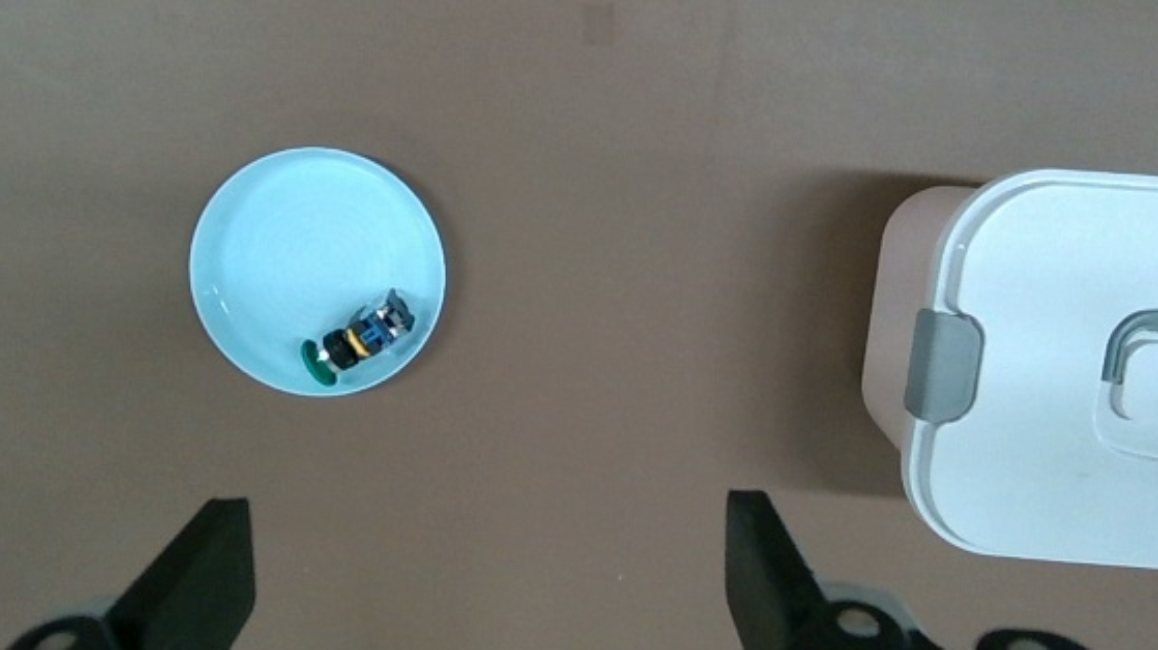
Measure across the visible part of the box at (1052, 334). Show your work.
Physical span ≈ 23.2 cm
Edges: (1052, 170), (1052, 559)
Apparent span = 559 - 170 = 389 px
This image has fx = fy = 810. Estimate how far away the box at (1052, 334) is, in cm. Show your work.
Depth = focal length × physical span / apparent span = 810 × 23.2 / 389 = 48.3 cm
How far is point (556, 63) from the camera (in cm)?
58.1
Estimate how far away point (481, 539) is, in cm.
62.9
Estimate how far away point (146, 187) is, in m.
0.587
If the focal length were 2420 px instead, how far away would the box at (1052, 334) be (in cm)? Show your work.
Depth = focal length × physical span / apparent span = 2420 × 23.2 / 389 = 144.3 cm
